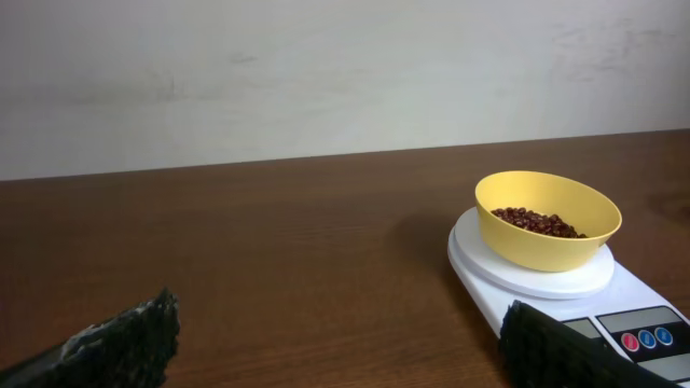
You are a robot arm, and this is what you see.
Is the point at (415, 291) in front of the point at (381, 36), as seen from the camera? (yes/no) Yes.
What margin of depth does the point at (473, 126) have over the point at (288, 246)? Around 9.8 inches, I think.
Which is further off, the point at (639, 32) or the point at (564, 357)? The point at (639, 32) is further away.
From this vantage point, how far off is the point at (554, 155)? That's 24.5 inches.
